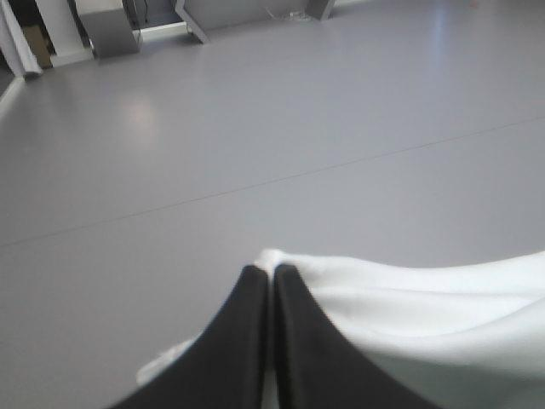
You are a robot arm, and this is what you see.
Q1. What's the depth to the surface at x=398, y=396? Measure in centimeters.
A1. 6.1 cm

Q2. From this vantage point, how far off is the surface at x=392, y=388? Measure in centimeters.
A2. 6.3 cm

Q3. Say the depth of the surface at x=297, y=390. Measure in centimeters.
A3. 6.2 cm

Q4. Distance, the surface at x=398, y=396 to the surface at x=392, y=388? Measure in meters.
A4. 0.002 m

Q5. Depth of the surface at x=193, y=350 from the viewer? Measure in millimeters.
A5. 75 mm

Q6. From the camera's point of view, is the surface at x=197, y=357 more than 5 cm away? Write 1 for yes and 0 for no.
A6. 1

